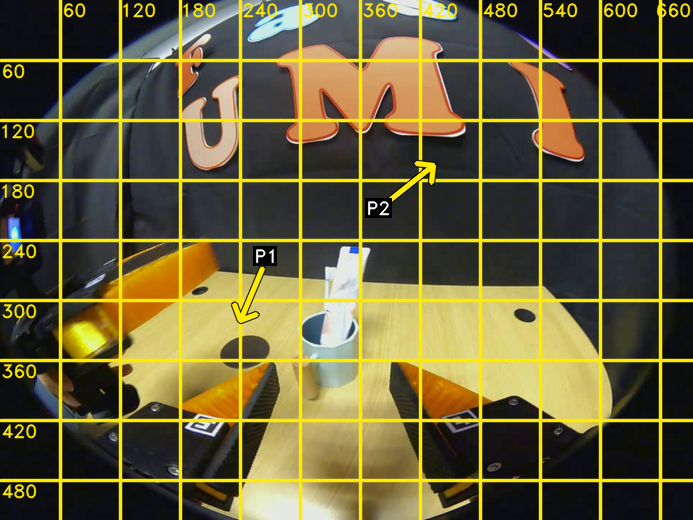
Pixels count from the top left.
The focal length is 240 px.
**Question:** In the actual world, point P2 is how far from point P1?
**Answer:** 51.9 cm

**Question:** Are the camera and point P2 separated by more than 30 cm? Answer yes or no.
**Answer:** yes

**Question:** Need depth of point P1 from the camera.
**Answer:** 42.7 cm

